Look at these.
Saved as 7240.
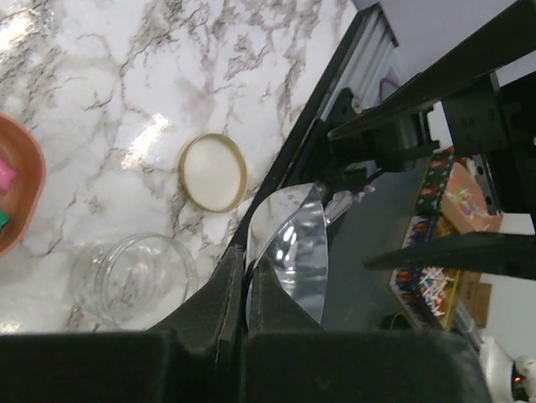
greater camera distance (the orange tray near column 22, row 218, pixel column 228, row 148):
pixel column 228, row 148
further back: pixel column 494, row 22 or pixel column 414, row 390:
pixel column 494, row 22
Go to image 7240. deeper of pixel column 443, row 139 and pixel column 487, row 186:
pixel column 443, row 139
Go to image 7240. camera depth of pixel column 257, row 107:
18.9 inches
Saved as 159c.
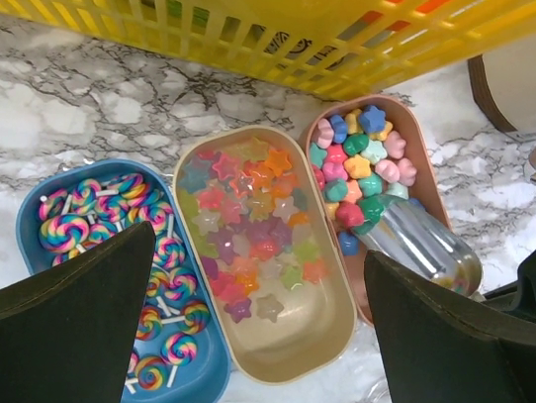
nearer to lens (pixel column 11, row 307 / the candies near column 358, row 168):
pixel column 11, row 307
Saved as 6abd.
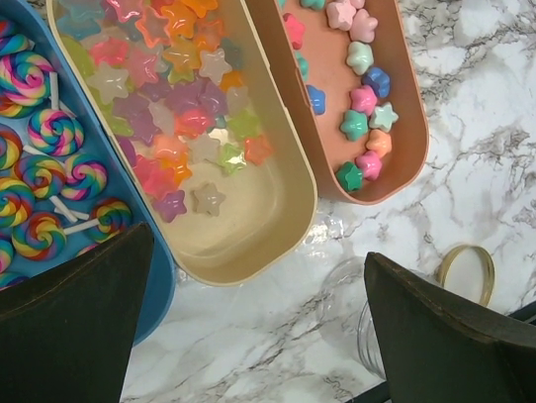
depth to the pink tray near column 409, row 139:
12.3 inches
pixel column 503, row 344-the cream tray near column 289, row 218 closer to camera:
pixel column 503, row 344
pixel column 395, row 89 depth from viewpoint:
12.0 inches
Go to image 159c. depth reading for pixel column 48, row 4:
9.8 inches
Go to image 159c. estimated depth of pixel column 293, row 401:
12.9 inches
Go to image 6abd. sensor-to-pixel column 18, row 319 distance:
3.0 inches
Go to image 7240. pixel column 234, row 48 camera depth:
18.1 inches
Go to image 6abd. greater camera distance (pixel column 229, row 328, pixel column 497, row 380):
pixel column 229, row 328
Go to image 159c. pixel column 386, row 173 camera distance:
13.1 inches
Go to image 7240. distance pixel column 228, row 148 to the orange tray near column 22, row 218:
8.9 inches
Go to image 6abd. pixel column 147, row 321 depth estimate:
8.3 inches
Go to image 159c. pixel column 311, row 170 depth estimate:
11.5 inches
